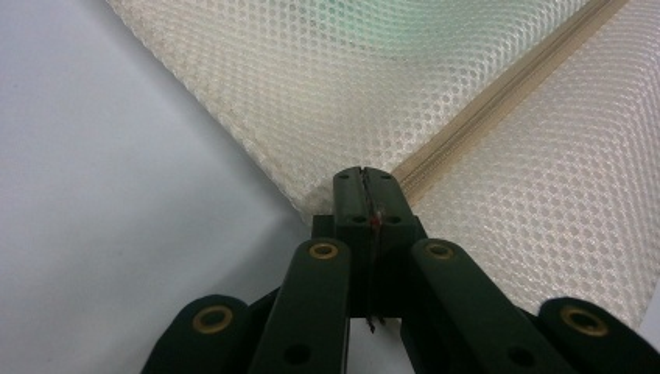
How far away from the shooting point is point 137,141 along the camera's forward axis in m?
0.115

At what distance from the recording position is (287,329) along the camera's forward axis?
0.052m

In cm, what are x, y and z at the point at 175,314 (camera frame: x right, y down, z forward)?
(-4.4, 3.6, 9.6)

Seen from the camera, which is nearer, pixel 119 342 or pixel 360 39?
pixel 119 342

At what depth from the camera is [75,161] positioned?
0.109 metres

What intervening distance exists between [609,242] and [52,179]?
177mm

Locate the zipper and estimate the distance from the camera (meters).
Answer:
(500, 97), 0.131 meters

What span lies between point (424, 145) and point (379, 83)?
3.6 cm

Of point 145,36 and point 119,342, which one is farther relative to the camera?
point 145,36

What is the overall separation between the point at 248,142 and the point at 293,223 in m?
0.034

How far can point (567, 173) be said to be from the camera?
0.117m

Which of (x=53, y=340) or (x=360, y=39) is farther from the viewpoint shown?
(x=360, y=39)

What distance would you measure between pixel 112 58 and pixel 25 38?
0.031 m

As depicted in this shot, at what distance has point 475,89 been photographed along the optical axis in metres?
0.125

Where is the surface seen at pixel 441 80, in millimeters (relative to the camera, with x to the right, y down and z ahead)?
(42, -40, 127)

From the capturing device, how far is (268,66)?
12.9cm

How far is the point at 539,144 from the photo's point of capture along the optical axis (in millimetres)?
122

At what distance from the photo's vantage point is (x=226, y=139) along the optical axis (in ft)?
0.393
